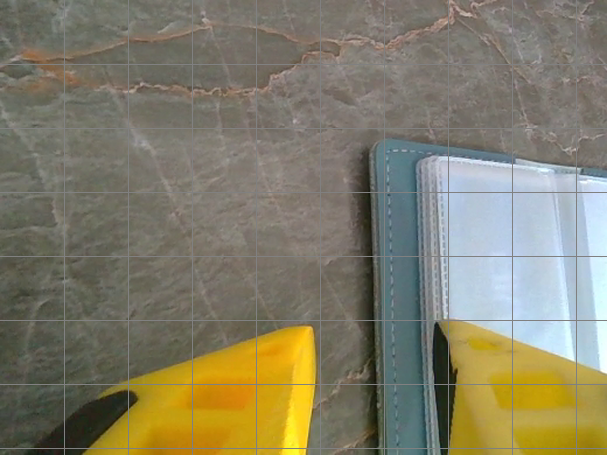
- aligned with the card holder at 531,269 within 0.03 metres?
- No.
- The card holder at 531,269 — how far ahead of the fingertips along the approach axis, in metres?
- 0.047 metres.
